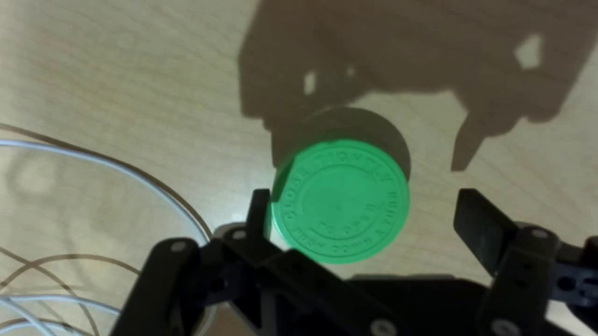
<question>Tell me whether the lid seen at (343, 206) is closer to the camera than pixel (68, 193). Write 1 for yes and 0 for no.</question>
<answer>1</answer>
<question>Which one is more distant from the lens: pixel (582, 279) or pixel (35, 101)?</question>
<answer>Pixel (35, 101) is further away.</answer>
<question>Depth-wise, which is further back, pixel (97, 255) or pixel (437, 119)?</question>
<answer>Pixel (97, 255), it's more distant.</answer>
<question>Between the lid seen at (343, 206) and pixel (63, 257), how far is it?</question>
<answer>It comes to 6.7 in.</answer>
<question>Camera-to-pixel (434, 155) range?</question>
<answer>7.1 in.</answer>
<question>Estimate the distance from the camera to pixel (63, 257).</question>
<answer>Its depth is about 8.0 in.</answer>
